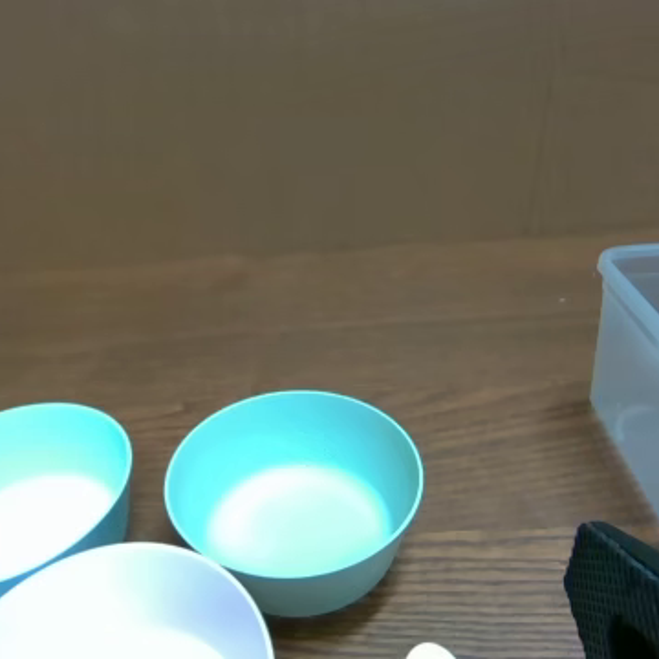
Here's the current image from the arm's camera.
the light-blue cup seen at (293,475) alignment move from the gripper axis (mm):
right 6, down 146
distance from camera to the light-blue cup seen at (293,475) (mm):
332
